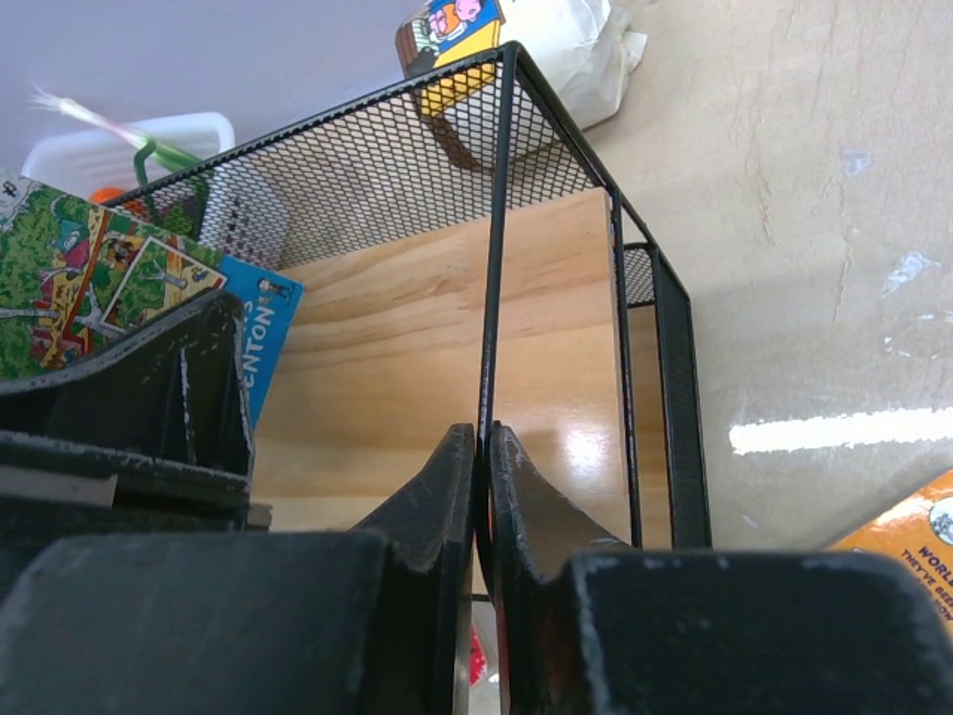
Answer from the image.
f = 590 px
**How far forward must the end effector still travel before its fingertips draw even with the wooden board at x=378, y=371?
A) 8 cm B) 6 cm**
A

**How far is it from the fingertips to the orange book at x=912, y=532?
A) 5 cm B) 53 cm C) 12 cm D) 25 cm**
D

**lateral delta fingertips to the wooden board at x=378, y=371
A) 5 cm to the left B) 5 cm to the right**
A

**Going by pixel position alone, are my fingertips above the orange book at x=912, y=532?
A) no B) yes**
B

